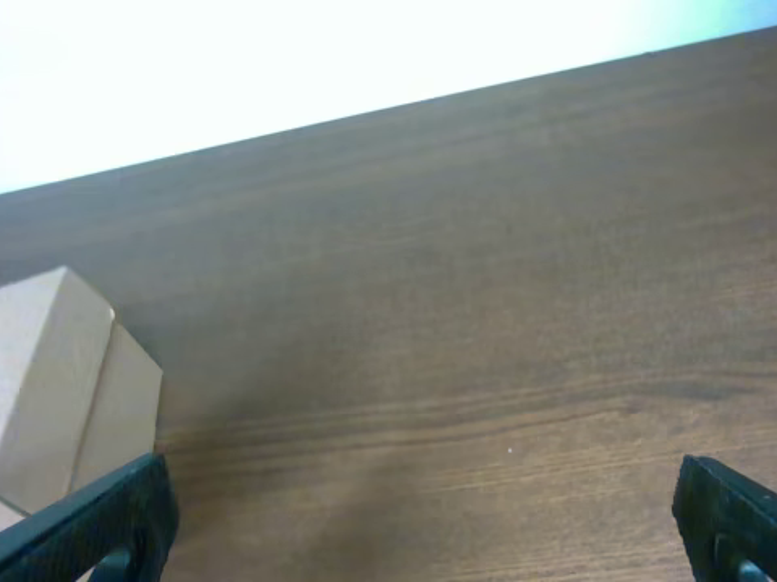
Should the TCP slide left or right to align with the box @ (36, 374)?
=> Left
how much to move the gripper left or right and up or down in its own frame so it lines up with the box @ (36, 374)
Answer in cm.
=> 18.0 centimetres left, 6.3 centimetres down
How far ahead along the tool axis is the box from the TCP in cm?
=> 12.6 centimetres
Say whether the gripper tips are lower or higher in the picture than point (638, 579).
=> Higher
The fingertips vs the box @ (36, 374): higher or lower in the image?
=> Lower
